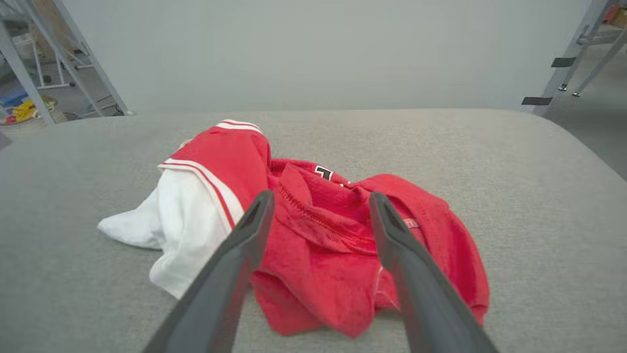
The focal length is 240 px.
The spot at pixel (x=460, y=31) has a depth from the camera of 48.7 cm.
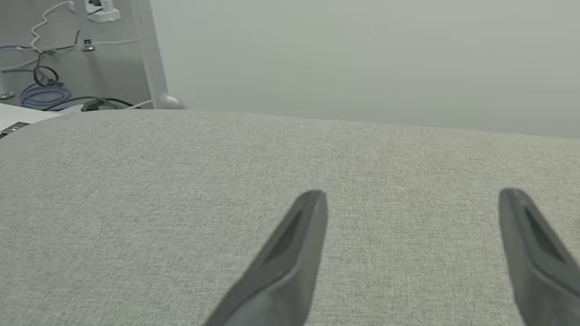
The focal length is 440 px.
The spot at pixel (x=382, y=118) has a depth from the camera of 67.4 cm.
